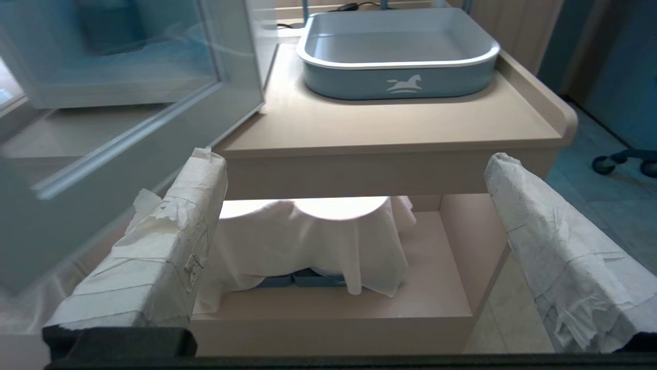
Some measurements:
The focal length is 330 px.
Between the tray at pixel [400, 82] and the white cloth at pixel [313, 241], the lens is nearest to the tray.
Between point [360, 283] and point [382, 193], the one closer to the camera is point [382, 193].
Between point [464, 168] and point [255, 252], the lens is nearest to point [464, 168].
From the white cloth at pixel [313, 241] to the tray at pixel [400, 82] it is 15 in.
The actual distance between point [369, 74] and point [360, 283] is close to 18 in.
The distance separating point [255, 252] and point [382, 193] is roughly 15 in.
Straight-line distance, point [464, 168] to point [459, 132]: 2 in.
The distance between the lens and point [282, 20] is 33 in.
